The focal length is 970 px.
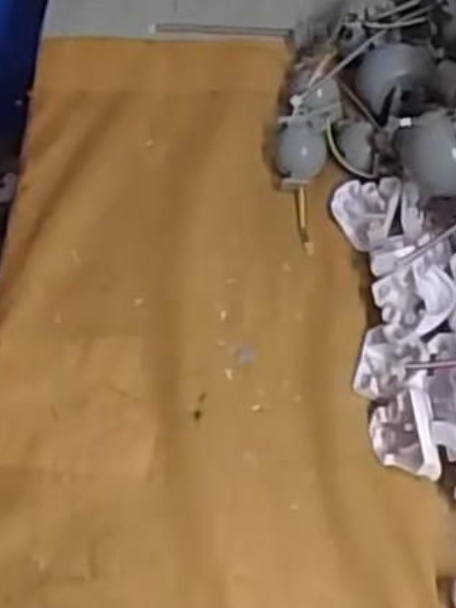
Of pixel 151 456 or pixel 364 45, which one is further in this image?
pixel 364 45

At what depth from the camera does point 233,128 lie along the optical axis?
48.4 cm

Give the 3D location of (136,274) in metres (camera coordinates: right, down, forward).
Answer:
(-0.040, -0.014, 0.435)

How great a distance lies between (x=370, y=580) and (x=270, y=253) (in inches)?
5.80

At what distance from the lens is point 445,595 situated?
364mm

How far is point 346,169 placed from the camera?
1.491 feet

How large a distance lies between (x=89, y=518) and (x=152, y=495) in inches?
0.97

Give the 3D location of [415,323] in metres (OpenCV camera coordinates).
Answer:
(0.077, 0.008, 0.397)

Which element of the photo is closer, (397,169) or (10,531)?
(10,531)

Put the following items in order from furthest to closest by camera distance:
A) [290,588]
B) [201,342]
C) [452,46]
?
[452,46] → [201,342] → [290,588]

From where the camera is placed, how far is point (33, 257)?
452 millimetres

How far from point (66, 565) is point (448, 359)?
0.537ft

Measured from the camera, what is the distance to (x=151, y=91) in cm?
49.0

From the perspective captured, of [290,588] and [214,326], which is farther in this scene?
[214,326]

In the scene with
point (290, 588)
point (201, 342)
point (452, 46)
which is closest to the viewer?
point (290, 588)

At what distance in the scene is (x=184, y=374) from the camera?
414 mm

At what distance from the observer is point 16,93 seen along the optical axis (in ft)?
2.805

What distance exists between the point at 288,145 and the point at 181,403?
0.130m

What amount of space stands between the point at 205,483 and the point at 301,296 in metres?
0.092

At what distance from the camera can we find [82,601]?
14.62 inches

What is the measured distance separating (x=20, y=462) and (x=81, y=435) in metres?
0.025

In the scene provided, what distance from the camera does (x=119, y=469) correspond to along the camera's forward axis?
399 mm

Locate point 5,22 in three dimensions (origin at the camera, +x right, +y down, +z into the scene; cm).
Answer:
(-19.3, -24.3, 82.3)
